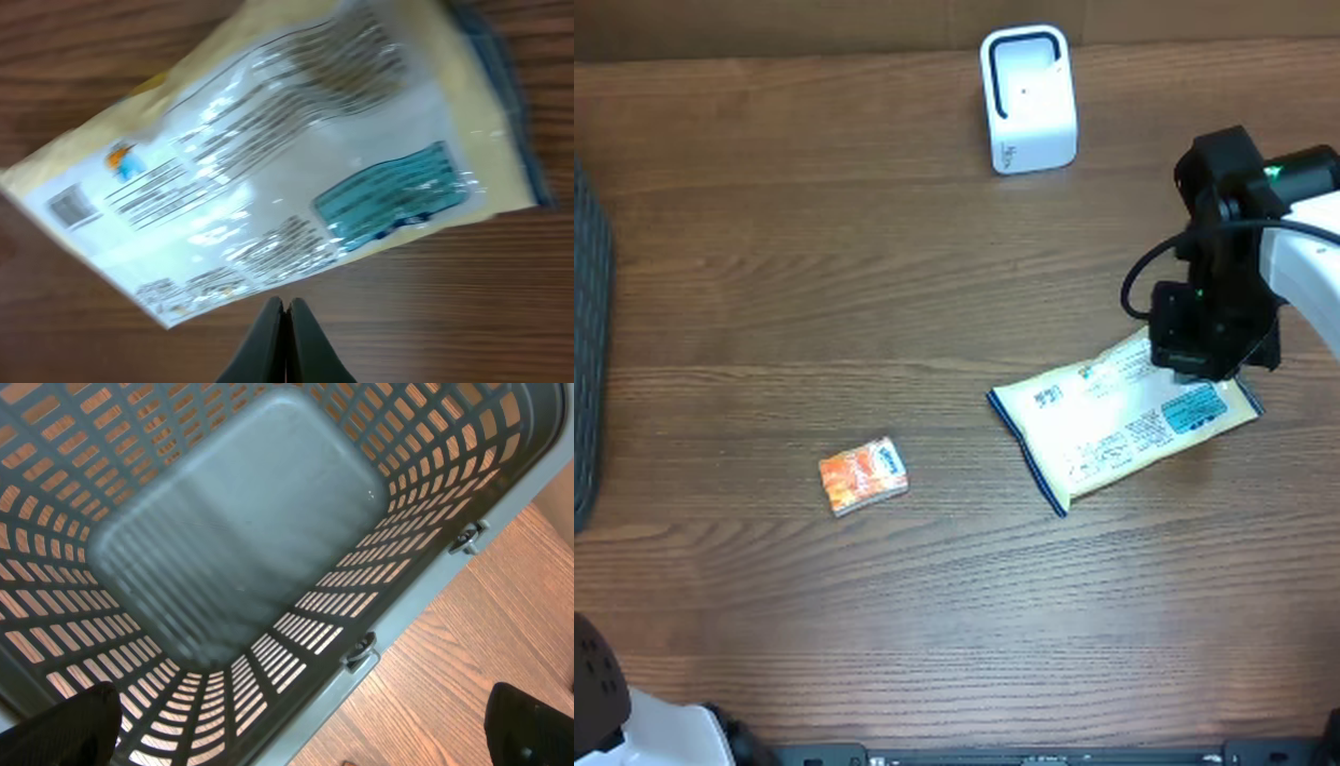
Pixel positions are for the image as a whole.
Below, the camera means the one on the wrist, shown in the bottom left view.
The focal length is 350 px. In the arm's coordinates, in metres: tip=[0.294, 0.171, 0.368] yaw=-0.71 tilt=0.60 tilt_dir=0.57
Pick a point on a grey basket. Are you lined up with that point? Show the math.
Grey basket: pixel (415, 491)
Where the gripper would land if lowered vertically: (241, 635)
Gap right in the picture ≈ 0.199 m
Gap up in the picture ≈ 0.176 m
Picture right, in the arm's axes = (cos(yaw), sin(yaw)) = (cos(-0.71), sin(-0.71)) = (0.758, -0.652)
Picture up, in the arm's axes = (-sin(yaw), cos(yaw)) = (0.652, 0.758)
Move = gap right * picture right + gap up * picture up = 0.199 * (0.758, -0.652) + 0.176 * (0.652, 0.758) = (0.266, 0.004) m
New position = tip + move = (0.294, 0.171) + (0.266, 0.004) = (0.560, 0.175) m
Distance to move = sqrt(0.266^2 + 0.004^2) = 0.266 m
Lined up (within 0.02 m)? 0.266 >= 0.02, so no
